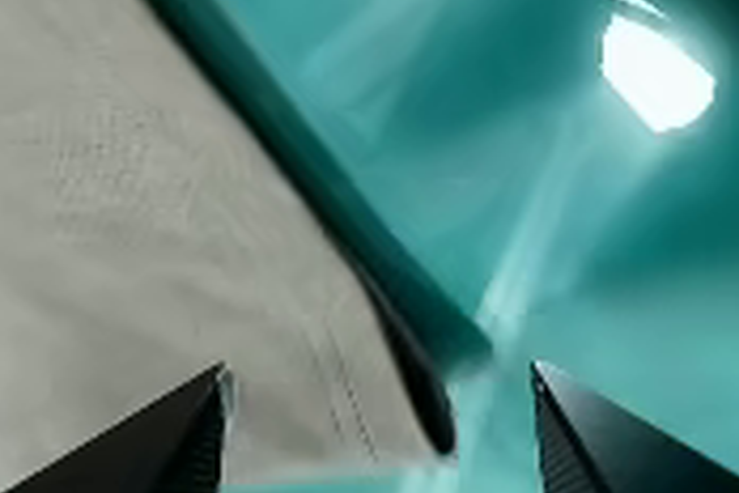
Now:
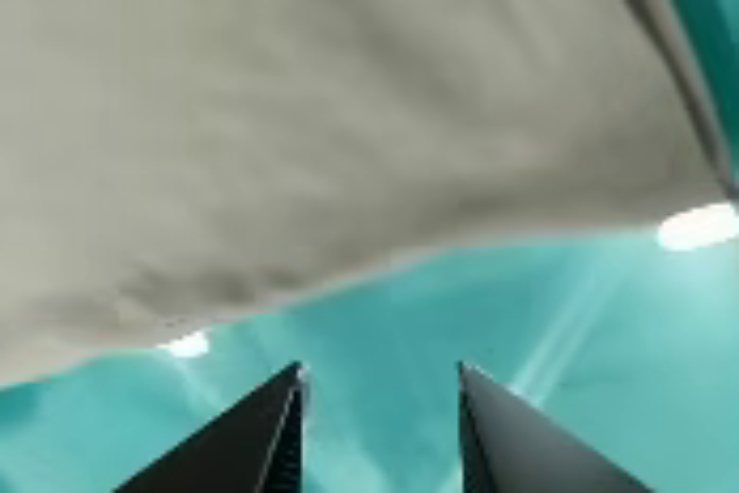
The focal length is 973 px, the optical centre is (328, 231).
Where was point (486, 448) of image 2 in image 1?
on the gripper
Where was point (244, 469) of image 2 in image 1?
on the gripper
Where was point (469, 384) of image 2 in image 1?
on the gripper
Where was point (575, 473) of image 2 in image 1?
on the gripper
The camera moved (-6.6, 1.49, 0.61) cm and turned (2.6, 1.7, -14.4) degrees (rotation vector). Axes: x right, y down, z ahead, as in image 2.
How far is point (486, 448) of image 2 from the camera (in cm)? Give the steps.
In image 1: it moves with the camera, so can't triangulate
Depth: about 16.3 cm
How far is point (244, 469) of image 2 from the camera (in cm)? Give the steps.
In image 1: it moves with the camera, so can't triangulate
Depth: about 14.8 cm
